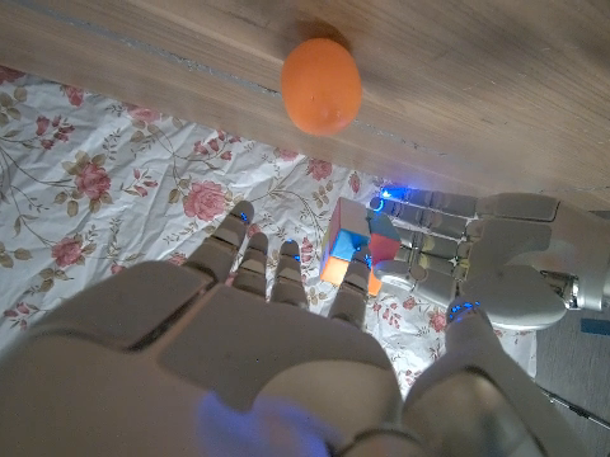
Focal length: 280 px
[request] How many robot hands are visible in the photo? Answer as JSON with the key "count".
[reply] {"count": 2}
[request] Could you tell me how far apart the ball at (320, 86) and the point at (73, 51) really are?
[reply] 35.8 centimetres.
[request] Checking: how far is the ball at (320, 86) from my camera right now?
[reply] 24.0 centimetres.
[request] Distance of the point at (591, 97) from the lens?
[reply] 25.1 centimetres.
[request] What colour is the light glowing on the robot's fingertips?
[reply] The fingertips have small glowing blue lights.
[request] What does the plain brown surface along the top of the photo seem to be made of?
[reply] It seems to be made of light-coloured wood with a visible grain.
